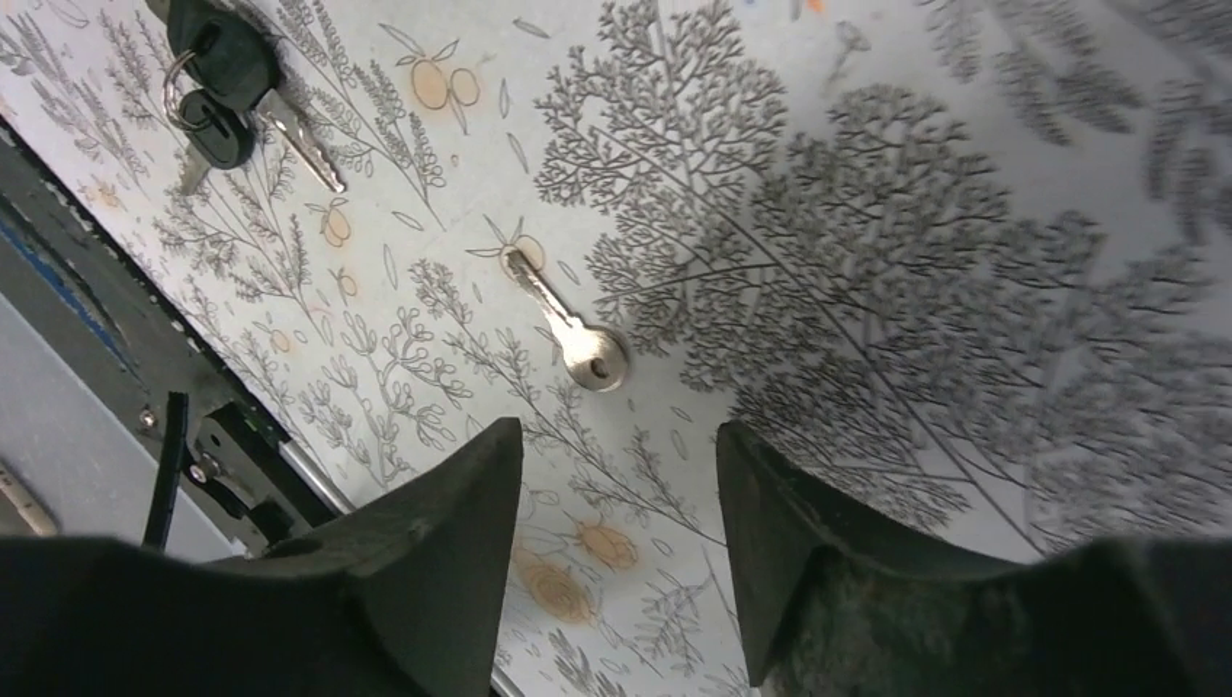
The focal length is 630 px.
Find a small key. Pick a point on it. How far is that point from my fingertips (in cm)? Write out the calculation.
Where the fingertips would meet: pixel (618, 433), depth ≈ 14.9 cm
Small key: pixel (592, 349), depth ≈ 16.4 cm
Ahead = object depth - fingertip depth = 16.4 - 14.9 = 1.5 cm
Right of the fingertips ≈ -0.7 cm
Down from the fingertips ≈ -2.0 cm
Distance = sqrt(ahead^2 + right^2 + down^2) = sqrt(1.5^2 + (-0.7)^2 + (-2.0)^2) = 2.6 cm
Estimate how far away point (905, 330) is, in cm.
12.4
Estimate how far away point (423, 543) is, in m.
0.076
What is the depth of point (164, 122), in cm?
20.7
